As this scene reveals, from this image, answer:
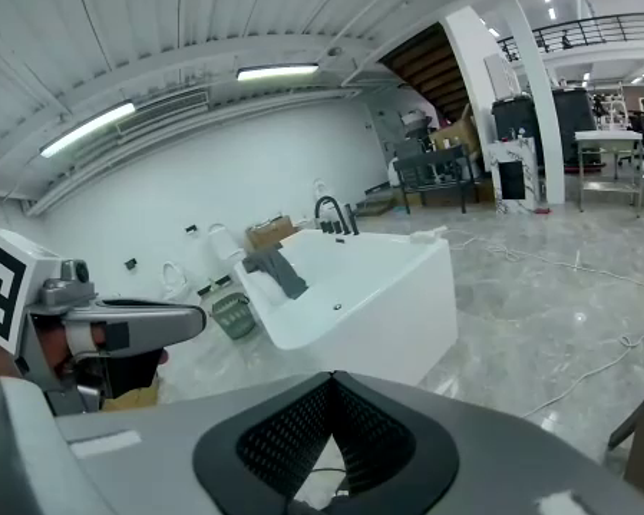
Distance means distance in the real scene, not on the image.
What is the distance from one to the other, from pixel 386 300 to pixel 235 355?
1414mm

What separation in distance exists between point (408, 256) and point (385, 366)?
1.498ft

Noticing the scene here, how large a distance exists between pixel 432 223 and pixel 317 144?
269.3 cm

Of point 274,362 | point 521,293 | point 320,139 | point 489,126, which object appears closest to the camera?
point 521,293

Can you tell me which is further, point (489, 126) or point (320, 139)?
point (320, 139)

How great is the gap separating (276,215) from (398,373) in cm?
337.9

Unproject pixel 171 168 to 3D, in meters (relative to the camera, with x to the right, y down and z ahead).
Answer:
(-2.293, -1.356, 2.867)

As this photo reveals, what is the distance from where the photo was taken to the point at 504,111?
1818mm

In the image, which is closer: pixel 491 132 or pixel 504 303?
pixel 504 303

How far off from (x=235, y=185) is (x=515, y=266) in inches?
145.30

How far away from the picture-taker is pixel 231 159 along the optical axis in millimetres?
3270

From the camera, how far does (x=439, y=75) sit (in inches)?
113.55

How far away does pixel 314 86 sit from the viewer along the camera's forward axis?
3492 mm

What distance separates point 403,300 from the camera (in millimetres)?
686

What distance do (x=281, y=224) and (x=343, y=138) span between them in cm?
252.0

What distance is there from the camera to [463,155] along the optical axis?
91.19 inches

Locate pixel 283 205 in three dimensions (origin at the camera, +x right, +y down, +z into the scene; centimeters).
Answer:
(-68.1, -90.5, 376.2)

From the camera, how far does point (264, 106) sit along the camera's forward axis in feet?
10.220

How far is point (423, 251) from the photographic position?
789 mm

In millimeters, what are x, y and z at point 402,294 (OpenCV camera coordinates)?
(263, 122, 677)

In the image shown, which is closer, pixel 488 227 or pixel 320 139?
pixel 488 227

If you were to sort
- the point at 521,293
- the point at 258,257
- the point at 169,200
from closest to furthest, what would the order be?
1. the point at 521,293
2. the point at 258,257
3. the point at 169,200

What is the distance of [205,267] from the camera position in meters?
3.266
